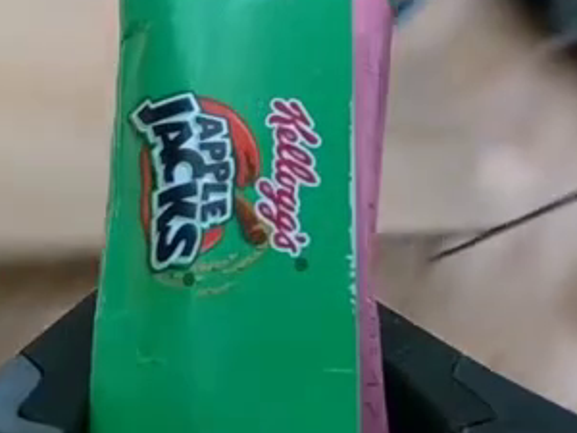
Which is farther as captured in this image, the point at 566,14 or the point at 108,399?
the point at 566,14

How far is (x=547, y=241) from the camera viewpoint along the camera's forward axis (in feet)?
1.70

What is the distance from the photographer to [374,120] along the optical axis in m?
0.07

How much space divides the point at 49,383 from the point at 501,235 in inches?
18.04

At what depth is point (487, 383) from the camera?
74 mm

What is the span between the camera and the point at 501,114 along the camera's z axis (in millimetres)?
564

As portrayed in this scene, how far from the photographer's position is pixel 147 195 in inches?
2.66

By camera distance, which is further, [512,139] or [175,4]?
[512,139]

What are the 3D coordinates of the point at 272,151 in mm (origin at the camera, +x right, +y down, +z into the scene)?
(-2, -7, 69)

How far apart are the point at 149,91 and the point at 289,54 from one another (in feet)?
0.05

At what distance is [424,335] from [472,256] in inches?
15.19

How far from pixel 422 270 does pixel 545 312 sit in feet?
0.37

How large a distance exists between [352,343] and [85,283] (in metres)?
0.24

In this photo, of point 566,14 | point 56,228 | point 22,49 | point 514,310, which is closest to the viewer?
point 56,228

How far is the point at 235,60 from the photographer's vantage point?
0.231 feet

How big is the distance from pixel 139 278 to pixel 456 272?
397 millimetres

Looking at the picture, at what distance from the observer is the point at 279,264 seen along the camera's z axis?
66 mm

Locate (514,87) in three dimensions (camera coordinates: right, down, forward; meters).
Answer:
(0.197, -0.116, 0.598)

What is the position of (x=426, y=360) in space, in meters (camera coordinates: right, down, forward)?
(0.016, 0.017, 0.079)

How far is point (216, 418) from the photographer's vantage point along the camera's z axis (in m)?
0.06

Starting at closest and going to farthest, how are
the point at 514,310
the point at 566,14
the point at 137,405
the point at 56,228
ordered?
the point at 137,405, the point at 56,228, the point at 514,310, the point at 566,14

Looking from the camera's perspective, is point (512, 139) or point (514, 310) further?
point (512, 139)

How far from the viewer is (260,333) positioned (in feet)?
0.21
